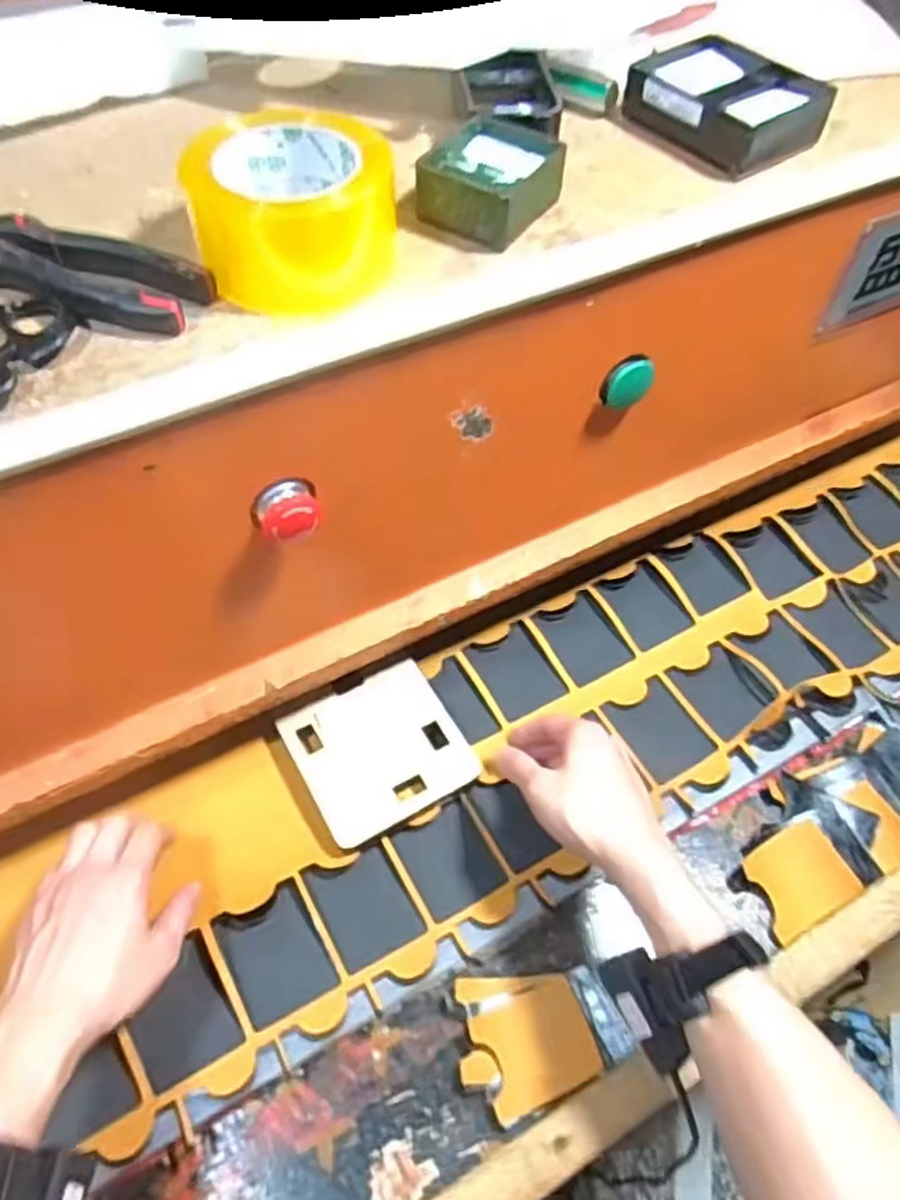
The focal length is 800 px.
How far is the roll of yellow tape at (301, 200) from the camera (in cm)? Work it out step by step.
Edge pixels: (179, 185), (395, 185)
Actual size ≈ 12.3 cm
Apparent size = 395 - 179 = 216 px
Depth = focal length * actual size / apparent size = 800 * 12.3 / 216 = 45.6 cm
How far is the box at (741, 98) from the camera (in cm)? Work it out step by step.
Edge pixels: (632, 64), (814, 144)
Actual size ≈ 13.6 cm
Apparent size = sqrt((814 - 632)^2 + (144 - 64)^2) = 199 px
Depth = focal length * actual size / apparent size = 800 * 13.6 / 199 = 54.7 cm
